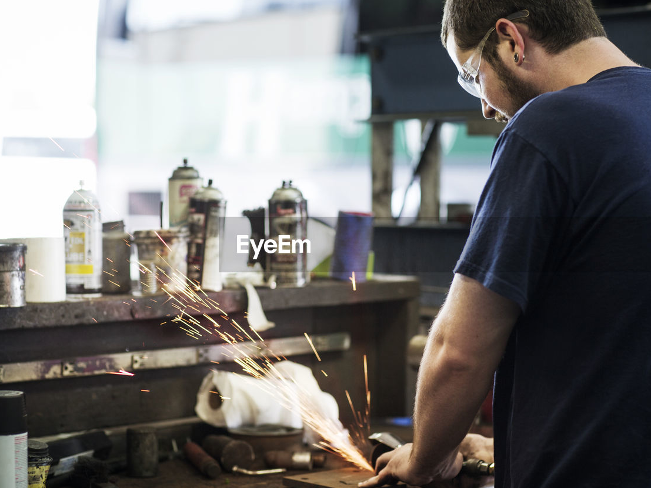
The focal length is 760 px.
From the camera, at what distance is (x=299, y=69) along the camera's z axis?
324 inches

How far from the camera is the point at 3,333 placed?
6.85 feet

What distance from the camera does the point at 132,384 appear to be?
2.35 metres

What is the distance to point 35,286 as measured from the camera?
210 cm

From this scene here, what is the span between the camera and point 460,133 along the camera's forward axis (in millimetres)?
6842

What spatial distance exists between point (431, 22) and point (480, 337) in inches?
120

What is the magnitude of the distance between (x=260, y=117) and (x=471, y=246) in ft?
23.7

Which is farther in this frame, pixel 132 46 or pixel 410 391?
pixel 132 46

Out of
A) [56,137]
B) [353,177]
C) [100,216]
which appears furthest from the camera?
[353,177]

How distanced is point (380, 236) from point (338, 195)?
13.7 ft

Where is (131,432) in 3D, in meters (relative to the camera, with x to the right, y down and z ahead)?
(-0.53, 0.52, 2.10)

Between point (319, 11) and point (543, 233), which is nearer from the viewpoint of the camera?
point (543, 233)

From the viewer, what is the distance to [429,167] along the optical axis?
13.2 feet

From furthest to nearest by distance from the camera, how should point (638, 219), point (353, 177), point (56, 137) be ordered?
1. point (353, 177)
2. point (56, 137)
3. point (638, 219)

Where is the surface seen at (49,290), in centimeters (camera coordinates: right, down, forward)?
(-77, 13, 212)

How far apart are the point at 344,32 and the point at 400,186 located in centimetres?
175

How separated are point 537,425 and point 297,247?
1311 millimetres

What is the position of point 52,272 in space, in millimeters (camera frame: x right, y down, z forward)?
(-761, 80, 2131)

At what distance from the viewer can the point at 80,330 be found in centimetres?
222

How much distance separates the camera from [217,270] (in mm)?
2409

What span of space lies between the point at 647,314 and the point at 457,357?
1.08 ft

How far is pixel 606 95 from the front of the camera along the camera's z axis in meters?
1.31

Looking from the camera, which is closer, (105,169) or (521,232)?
(521,232)
